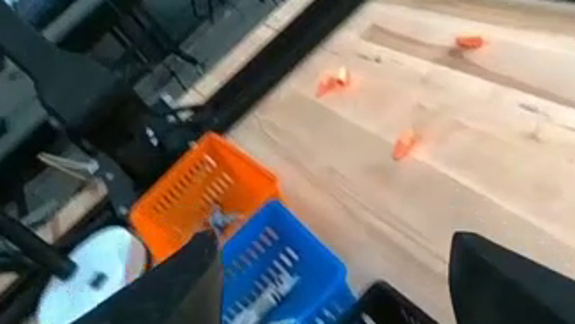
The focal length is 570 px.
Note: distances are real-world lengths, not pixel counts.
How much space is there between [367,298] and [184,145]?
15.08 inches

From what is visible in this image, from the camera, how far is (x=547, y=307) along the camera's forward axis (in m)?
0.073

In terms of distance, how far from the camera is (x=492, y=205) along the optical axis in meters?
0.378

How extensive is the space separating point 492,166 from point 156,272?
0.357 meters

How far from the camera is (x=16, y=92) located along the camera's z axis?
1.136 meters

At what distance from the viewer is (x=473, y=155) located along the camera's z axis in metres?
0.419

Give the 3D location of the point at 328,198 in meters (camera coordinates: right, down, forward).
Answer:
(0.035, 0.030, 0.484)

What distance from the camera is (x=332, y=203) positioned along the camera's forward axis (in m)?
0.476

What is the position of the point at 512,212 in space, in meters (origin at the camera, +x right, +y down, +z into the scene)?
(0.145, 0.032, 0.367)

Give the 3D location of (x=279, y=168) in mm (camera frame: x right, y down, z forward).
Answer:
(-7, 6, 559)

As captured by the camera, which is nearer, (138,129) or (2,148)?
(138,129)

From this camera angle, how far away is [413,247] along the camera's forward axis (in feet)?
1.299

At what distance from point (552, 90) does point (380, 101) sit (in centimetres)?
16.1

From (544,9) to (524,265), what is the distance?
17.99 inches

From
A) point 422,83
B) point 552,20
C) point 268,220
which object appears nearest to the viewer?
point 268,220

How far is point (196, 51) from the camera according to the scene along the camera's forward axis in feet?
11.114

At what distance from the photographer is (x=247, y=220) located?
0.422 meters

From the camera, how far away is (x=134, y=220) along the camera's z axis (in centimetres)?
52.9

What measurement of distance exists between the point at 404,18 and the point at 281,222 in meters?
0.300

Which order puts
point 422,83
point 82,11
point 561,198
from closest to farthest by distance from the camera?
point 561,198 < point 422,83 < point 82,11

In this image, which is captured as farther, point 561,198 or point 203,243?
point 561,198

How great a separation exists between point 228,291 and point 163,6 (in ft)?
10.902

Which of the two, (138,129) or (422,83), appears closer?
(422,83)
